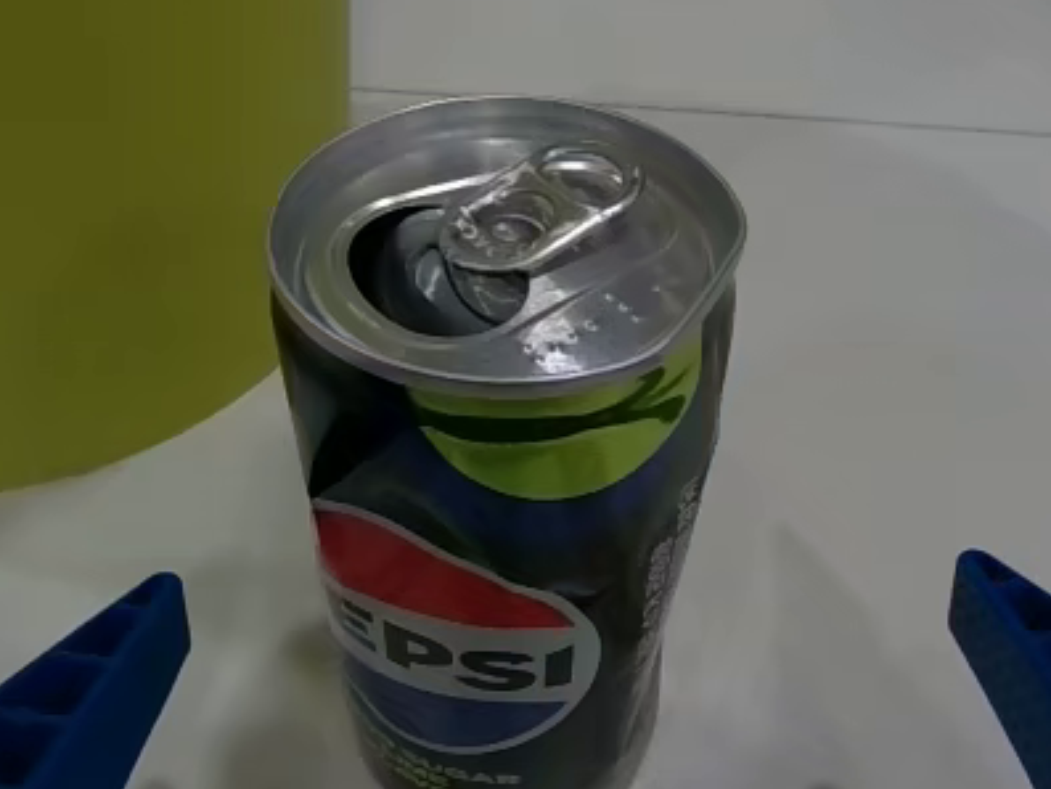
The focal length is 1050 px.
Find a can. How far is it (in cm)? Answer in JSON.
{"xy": [504, 477], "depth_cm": 10.3}
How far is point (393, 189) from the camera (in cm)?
12.3
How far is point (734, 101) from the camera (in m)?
0.342
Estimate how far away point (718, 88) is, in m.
0.349
